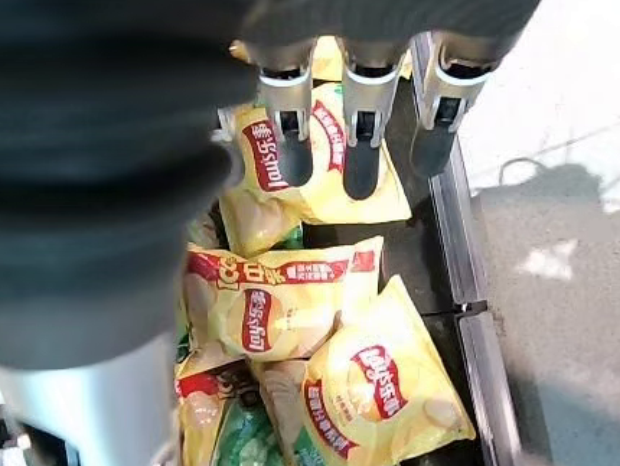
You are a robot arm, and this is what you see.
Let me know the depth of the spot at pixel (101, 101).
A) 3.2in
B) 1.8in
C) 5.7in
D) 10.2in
B) 1.8in
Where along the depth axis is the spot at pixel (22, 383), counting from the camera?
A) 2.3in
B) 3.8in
A) 2.3in
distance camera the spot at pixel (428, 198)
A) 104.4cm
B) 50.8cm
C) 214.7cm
B) 50.8cm
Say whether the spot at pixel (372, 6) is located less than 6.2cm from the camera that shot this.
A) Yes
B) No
B) No
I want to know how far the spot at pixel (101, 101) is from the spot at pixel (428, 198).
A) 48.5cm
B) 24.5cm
A) 48.5cm
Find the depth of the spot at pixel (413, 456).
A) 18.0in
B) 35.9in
A) 18.0in
